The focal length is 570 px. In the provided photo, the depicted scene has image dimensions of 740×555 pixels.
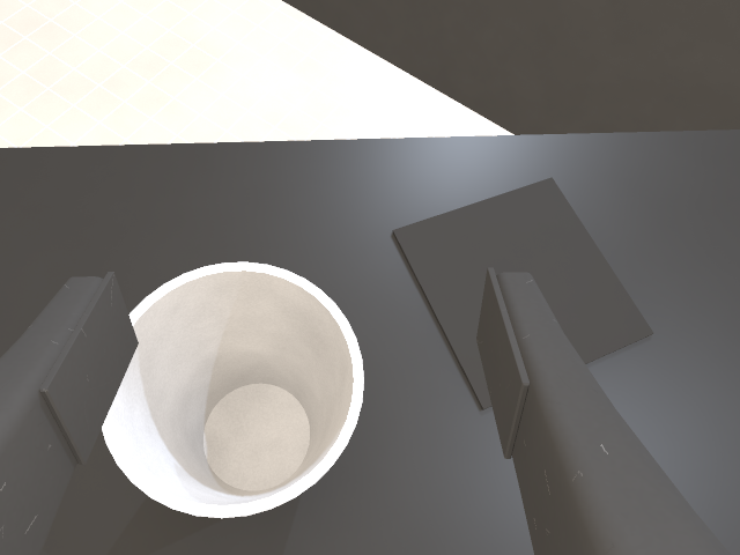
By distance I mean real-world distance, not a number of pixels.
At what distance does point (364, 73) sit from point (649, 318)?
0.693 ft

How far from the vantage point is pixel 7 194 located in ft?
0.92

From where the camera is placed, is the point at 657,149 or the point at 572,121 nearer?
the point at 657,149

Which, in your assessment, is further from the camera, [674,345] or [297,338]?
[674,345]

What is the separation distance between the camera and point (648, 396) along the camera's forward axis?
0.27 meters

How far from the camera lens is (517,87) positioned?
66.9cm

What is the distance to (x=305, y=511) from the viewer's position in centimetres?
23.3

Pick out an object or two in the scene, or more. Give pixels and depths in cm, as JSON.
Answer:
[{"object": "cup", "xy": [235, 391], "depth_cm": 24.7}, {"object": "tile", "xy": [519, 243], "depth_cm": 29.7}]

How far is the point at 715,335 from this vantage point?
290mm

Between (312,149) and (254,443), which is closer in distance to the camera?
(254,443)

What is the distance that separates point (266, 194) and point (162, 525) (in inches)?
6.33

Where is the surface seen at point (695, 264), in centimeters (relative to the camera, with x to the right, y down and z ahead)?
(17.6, -0.7, 30.7)

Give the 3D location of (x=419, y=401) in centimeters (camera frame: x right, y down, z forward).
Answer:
(2.2, 5.7, 25.8)

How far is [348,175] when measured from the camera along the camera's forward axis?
30.7cm

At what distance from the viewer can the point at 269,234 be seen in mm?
286

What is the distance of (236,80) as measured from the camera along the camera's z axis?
0.33 m

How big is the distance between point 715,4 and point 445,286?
1.338ft
